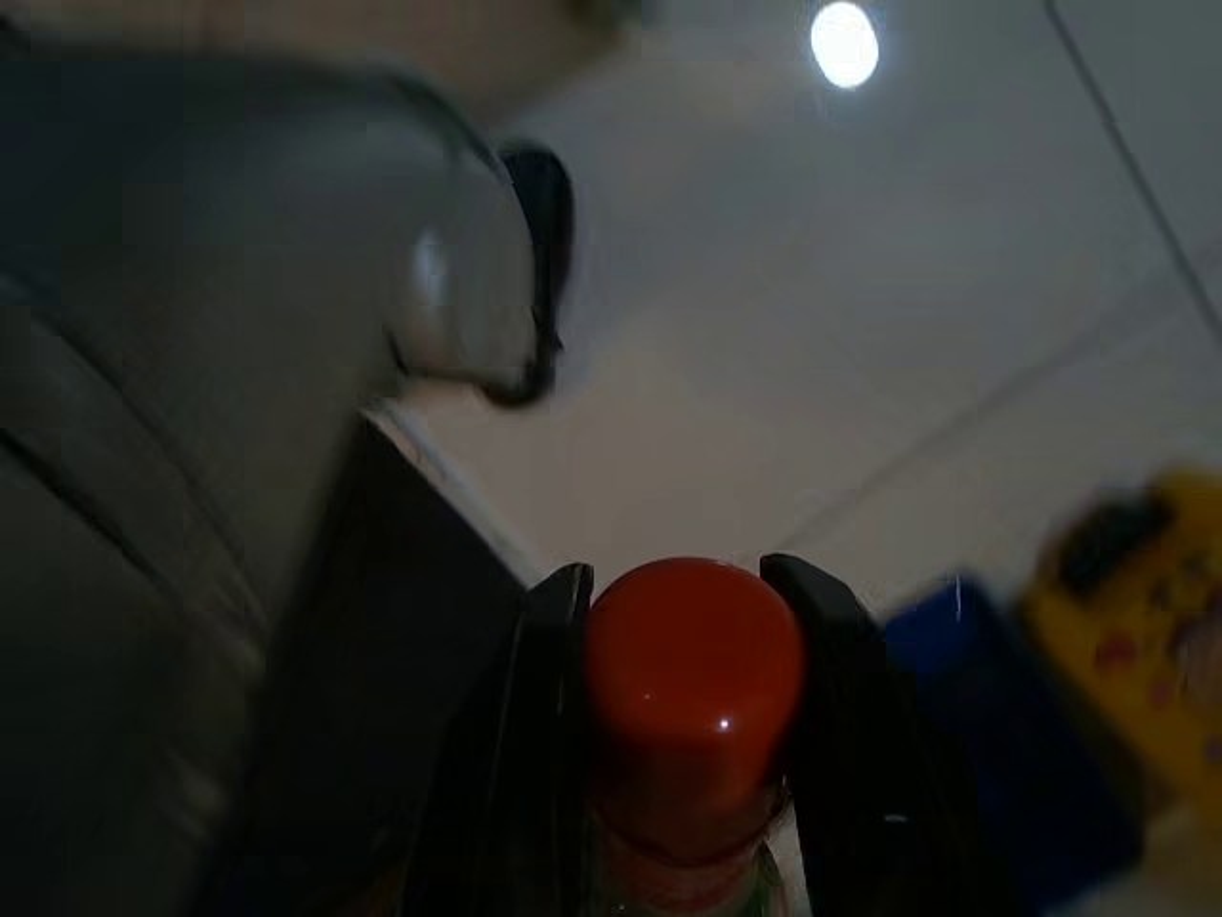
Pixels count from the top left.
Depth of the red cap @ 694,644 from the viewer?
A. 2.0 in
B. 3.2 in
B. 3.2 in
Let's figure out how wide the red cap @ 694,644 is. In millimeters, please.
20 mm
